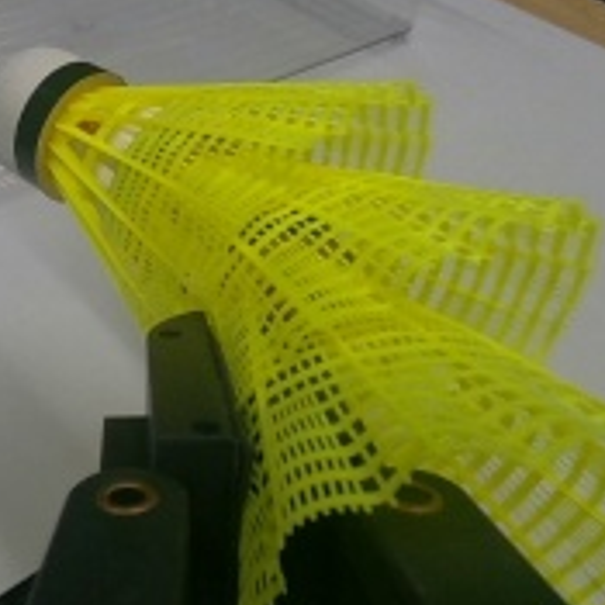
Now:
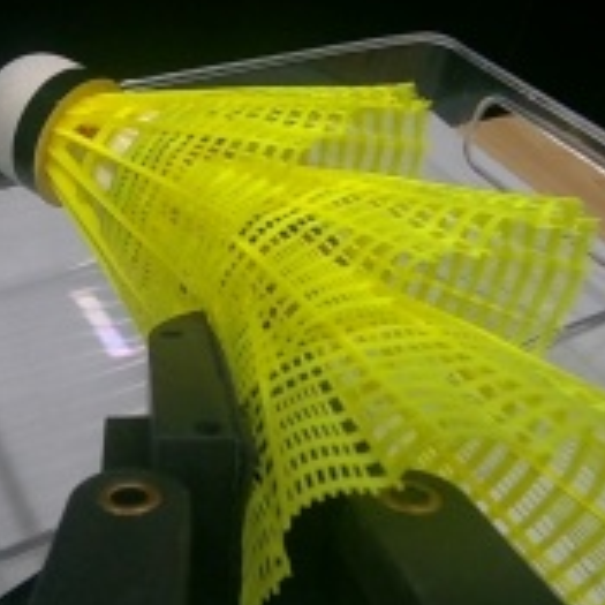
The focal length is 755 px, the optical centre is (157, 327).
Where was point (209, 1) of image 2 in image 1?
out of view
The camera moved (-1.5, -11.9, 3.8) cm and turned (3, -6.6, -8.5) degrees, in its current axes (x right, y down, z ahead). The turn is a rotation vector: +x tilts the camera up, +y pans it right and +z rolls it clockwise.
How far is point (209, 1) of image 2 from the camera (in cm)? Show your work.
Same point in image 1: out of view, so can't triangulate
Depth: about 82.8 cm
